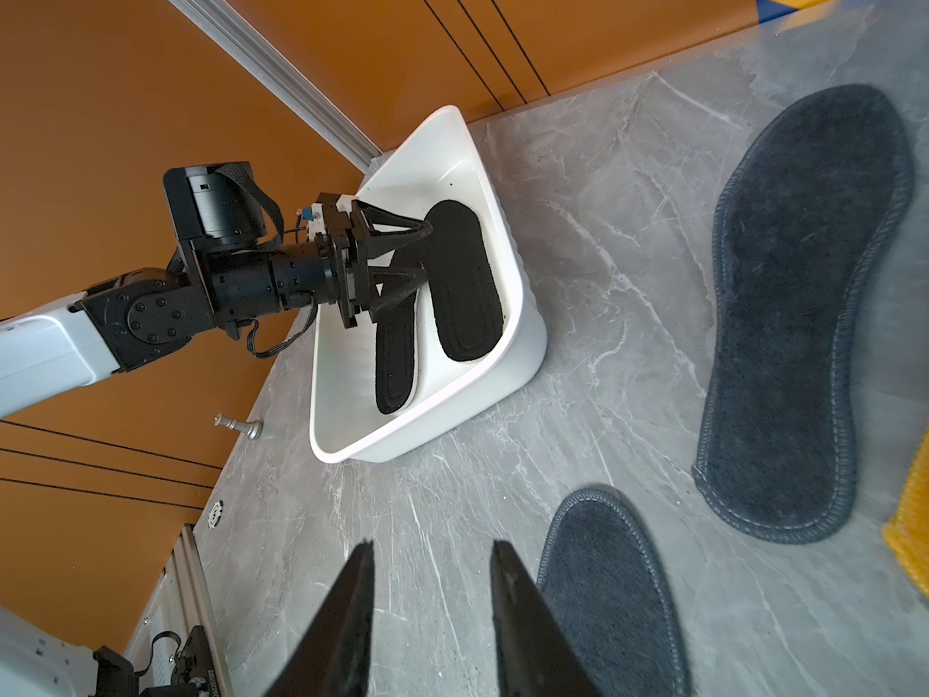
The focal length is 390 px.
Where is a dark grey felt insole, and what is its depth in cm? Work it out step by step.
Pixel: (817, 194)
Edge pixels: (750, 534), (835, 87)
Size in the image = √((835 − 750)² + (534 − 87)²) = 455 px
Real size ≈ 26.7 cm
Distance = focal length × real size ÷ size in the image = 390 × 26.7 ÷ 455 = 22.9 cm
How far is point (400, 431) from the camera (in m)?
0.311
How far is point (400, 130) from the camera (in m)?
0.692
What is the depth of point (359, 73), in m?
0.601
